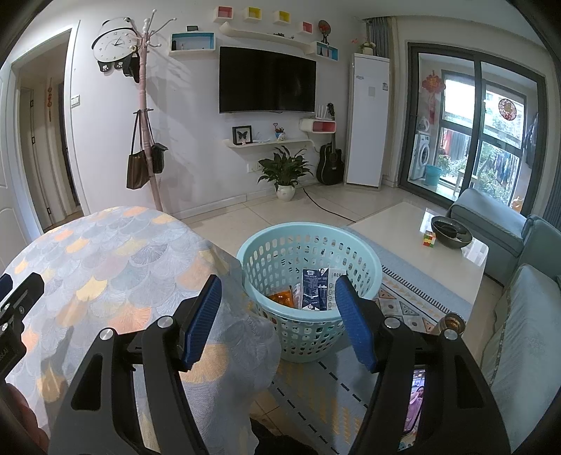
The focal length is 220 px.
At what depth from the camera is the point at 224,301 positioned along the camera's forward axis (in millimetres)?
212

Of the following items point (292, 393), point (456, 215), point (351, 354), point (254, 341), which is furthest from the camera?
point (456, 215)

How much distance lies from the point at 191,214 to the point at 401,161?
270.8 centimetres

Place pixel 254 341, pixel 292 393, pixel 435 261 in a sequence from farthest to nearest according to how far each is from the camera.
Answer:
pixel 435 261 > pixel 292 393 > pixel 254 341

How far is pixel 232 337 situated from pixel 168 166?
1.790 meters

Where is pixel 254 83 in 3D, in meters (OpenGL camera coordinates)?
(-0.233, 1.289, -1.610)

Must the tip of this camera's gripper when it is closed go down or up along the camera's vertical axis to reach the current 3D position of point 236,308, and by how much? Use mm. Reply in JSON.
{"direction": "down", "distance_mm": 50}

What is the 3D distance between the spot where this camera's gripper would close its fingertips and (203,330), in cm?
6.0

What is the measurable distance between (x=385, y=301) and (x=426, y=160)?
362.1 centimetres

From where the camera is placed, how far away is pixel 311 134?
2.297 metres

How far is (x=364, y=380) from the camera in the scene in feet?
1.216

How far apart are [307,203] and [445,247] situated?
147.0cm

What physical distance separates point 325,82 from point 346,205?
1472mm

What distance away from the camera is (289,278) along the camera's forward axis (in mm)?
544

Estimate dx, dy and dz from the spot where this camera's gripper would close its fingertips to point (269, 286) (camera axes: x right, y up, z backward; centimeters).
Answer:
(-2.7, -10.8, -38.6)

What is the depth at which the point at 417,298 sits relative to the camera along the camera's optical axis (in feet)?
1.926

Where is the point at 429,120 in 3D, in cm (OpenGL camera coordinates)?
(270.4, 192.7, -285.8)

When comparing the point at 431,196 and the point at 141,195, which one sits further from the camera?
the point at 431,196

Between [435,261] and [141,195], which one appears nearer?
[435,261]

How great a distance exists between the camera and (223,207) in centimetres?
205.7

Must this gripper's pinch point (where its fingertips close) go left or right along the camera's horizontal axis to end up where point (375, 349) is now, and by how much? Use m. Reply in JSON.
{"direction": "right", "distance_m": 0.034}

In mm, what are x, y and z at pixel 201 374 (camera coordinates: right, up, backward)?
(-62, -117, -135)

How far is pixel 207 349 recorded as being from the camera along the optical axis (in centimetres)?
15.5

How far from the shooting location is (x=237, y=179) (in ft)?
6.683

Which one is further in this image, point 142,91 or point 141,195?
point 141,195

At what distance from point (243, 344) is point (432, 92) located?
445.5 centimetres

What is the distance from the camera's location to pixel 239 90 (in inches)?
62.10
